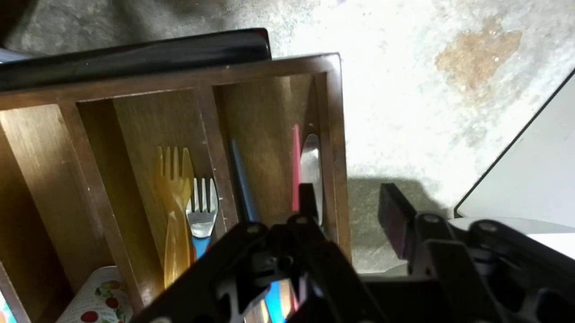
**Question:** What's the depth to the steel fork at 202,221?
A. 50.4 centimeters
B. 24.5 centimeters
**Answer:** B. 24.5 centimeters

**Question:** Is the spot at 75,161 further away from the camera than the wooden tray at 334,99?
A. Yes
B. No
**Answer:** A. Yes

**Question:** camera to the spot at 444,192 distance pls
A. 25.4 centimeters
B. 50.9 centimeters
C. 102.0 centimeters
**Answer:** C. 102.0 centimeters

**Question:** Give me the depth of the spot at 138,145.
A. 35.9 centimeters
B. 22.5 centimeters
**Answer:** B. 22.5 centimeters

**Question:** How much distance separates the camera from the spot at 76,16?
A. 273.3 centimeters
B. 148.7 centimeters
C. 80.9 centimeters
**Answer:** C. 80.9 centimeters

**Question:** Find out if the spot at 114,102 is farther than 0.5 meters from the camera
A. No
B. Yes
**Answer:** A. No

